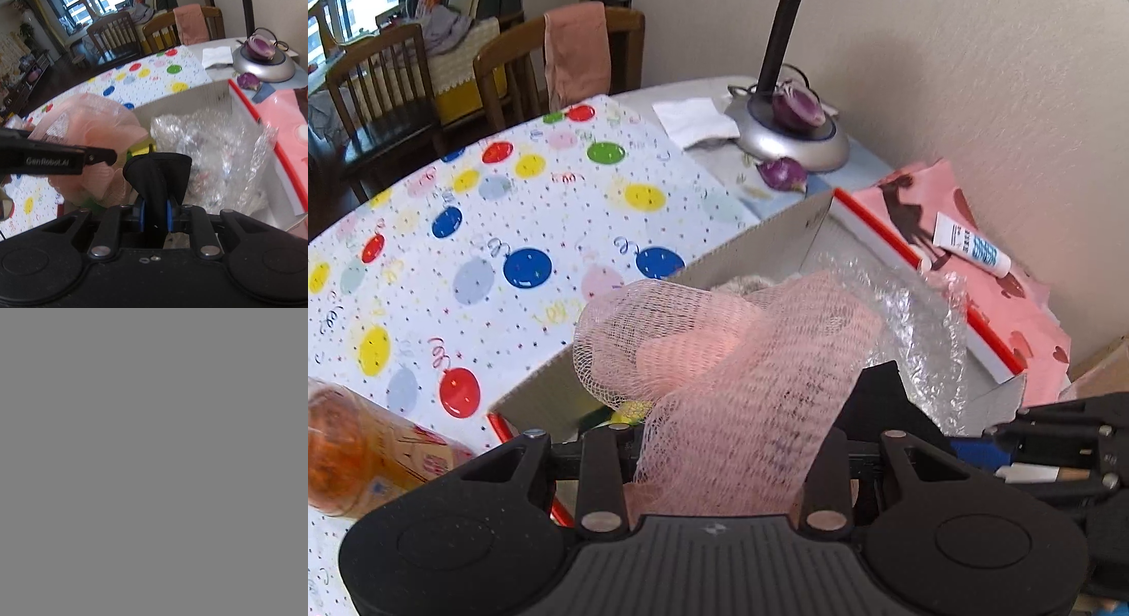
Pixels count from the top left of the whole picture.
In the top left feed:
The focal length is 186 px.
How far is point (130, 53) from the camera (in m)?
1.441
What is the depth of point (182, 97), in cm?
26.5
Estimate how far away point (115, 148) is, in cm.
18.9
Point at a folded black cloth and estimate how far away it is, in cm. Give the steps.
Pixel: (158, 170)
Edges: (145, 242), (159, 152)
Size in pixels = √((159 - 145)² + (242 - 152)²) = 91 px
Actual size ≈ 6.5 cm
Distance = focal length × actual size / size in pixels = 186 × 6.5 / 91 = 13.3 cm
